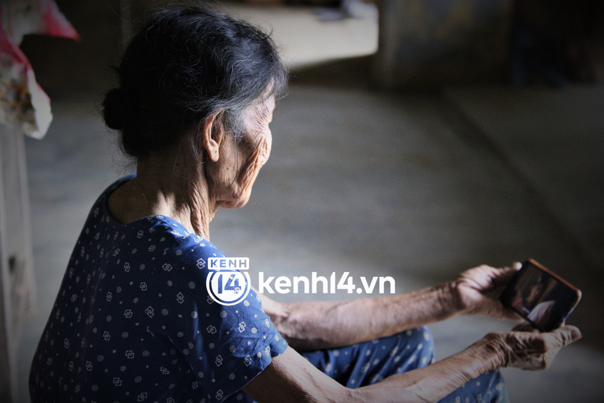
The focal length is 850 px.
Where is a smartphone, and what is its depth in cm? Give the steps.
Position in the image: (540, 296)
Opposite edges: (510, 281), (571, 311)
Span in the image = sqrt((571 - 510)^2 + (311 - 281)^2) = 68 px
True span: about 11.5 cm
Depth = focal length * true span / span in the image = 850 * 11.5 / 68 = 143.8 cm
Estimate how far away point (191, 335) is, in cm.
112.4
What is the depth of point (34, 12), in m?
1.647
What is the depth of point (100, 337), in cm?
116.9
